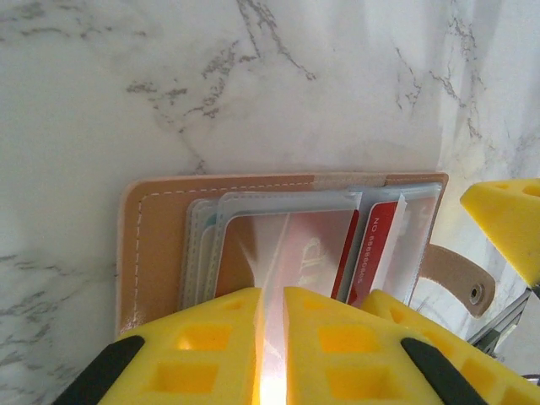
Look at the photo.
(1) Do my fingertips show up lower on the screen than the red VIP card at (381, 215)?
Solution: Yep.
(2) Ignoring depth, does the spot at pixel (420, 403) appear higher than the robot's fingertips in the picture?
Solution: Nope.
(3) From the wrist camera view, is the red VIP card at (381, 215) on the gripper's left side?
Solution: Nope.
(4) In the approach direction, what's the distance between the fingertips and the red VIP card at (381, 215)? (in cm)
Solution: Roughly 3.5 cm.
